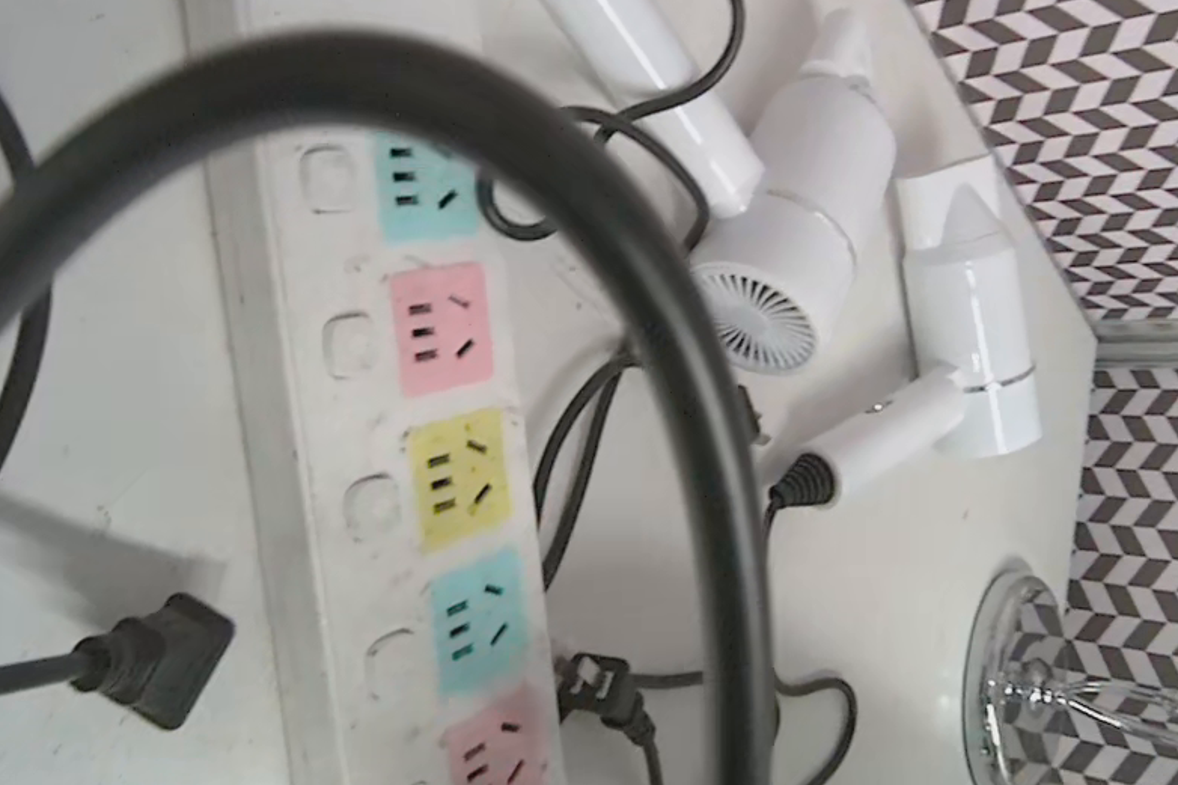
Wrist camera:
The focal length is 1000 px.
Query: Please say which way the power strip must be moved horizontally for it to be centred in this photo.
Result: right
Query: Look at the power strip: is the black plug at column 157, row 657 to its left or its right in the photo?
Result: left
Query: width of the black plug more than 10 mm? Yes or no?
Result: yes
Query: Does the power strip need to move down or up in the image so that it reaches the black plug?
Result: down
